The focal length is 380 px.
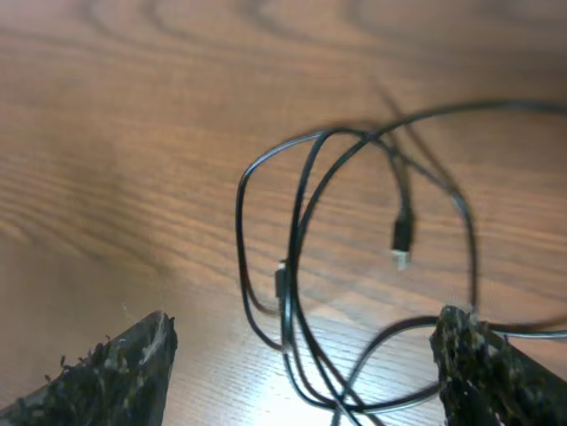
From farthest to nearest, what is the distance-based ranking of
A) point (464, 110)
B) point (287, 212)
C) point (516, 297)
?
1. point (287, 212)
2. point (464, 110)
3. point (516, 297)

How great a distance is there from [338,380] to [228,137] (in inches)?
8.45

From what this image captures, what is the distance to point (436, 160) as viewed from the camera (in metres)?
0.273

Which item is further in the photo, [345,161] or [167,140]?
[167,140]

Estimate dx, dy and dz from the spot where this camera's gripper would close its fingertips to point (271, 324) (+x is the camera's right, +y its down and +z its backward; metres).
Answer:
(-0.013, 0.054, -0.211)

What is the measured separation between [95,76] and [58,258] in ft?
0.613

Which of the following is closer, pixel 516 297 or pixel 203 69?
pixel 516 297

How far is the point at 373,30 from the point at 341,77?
44 mm

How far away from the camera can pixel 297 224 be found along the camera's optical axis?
305 mm

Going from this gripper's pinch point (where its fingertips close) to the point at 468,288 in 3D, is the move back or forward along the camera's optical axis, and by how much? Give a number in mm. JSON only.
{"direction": "forward", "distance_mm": 164}

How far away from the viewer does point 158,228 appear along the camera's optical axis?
350mm

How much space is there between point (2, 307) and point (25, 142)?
0.175 meters

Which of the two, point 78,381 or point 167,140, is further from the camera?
point 167,140

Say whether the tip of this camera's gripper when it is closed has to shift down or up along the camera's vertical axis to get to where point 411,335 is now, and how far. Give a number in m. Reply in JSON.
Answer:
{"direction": "down", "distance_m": 0.052}

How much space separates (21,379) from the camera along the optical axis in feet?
1.282

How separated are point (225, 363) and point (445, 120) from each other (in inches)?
10.09

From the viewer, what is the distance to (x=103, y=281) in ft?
1.200

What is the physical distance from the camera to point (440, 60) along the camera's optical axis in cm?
27.8

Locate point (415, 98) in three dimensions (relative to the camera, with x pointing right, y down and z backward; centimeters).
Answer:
(9.8, -8.5, -28.2)

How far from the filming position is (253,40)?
0.333 meters

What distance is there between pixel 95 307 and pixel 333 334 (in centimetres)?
22.9

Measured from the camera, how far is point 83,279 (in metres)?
0.374

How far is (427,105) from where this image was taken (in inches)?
10.97

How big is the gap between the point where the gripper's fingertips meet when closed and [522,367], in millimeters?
50

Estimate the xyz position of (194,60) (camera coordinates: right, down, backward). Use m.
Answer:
(-0.081, -0.139, -0.352)

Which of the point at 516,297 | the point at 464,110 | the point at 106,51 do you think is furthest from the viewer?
the point at 106,51

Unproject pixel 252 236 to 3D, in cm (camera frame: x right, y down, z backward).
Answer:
(-2.5, 1.9, -31.8)
